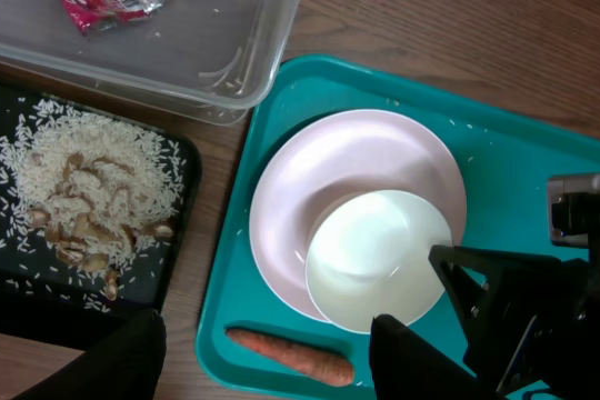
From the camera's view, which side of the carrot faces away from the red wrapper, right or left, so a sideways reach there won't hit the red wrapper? right
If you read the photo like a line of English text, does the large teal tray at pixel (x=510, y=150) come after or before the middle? after
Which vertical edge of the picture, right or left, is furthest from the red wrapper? right
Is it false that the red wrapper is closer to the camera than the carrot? no
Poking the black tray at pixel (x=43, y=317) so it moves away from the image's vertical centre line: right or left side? right
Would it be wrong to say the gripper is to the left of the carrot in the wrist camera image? no
